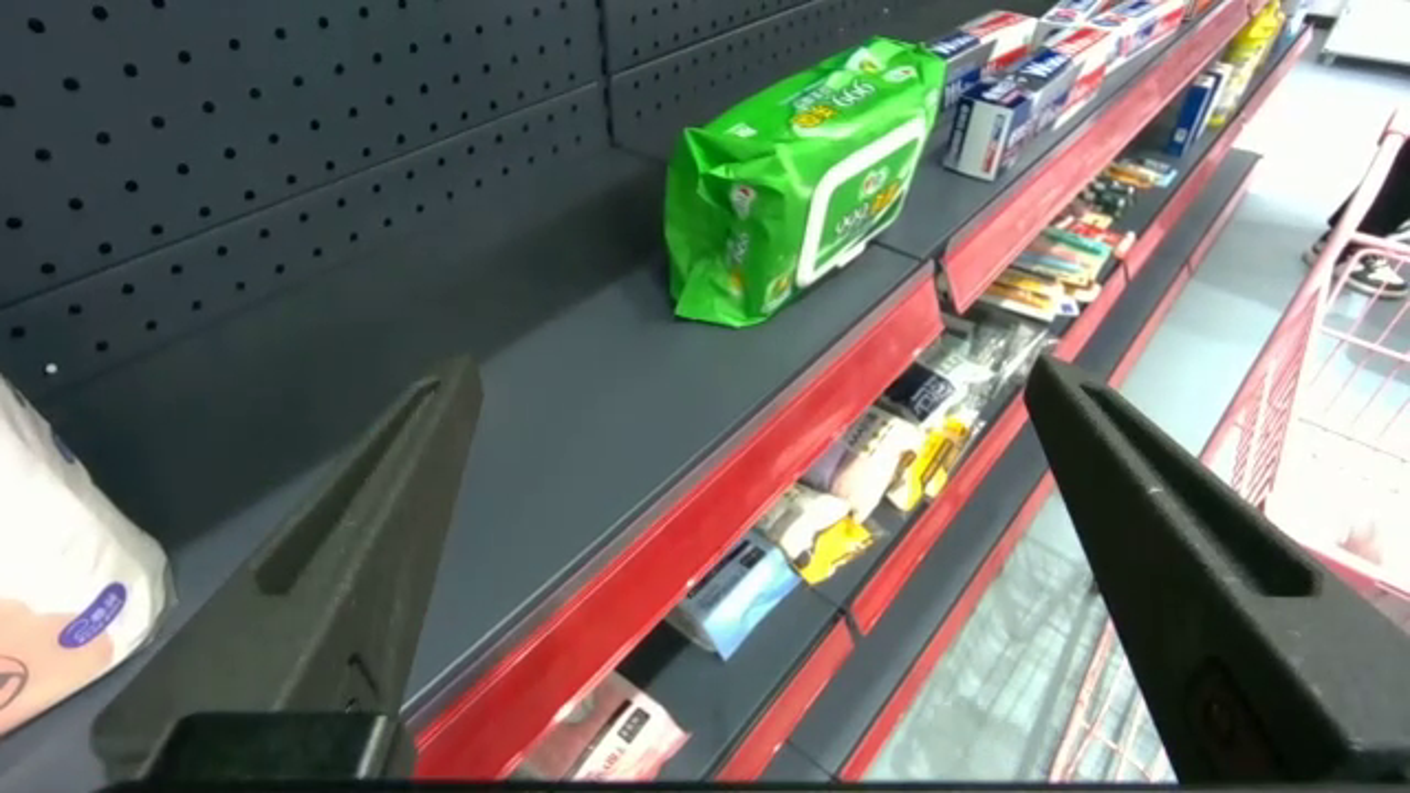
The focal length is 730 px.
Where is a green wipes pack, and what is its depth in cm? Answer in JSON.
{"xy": [805, 188], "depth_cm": 36.5}
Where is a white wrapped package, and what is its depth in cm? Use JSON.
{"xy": [62, 600], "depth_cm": 25.6}
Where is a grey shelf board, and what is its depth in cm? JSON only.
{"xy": [551, 419], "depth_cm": 36.2}
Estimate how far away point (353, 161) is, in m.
0.477
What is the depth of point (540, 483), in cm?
33.0
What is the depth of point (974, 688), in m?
1.210
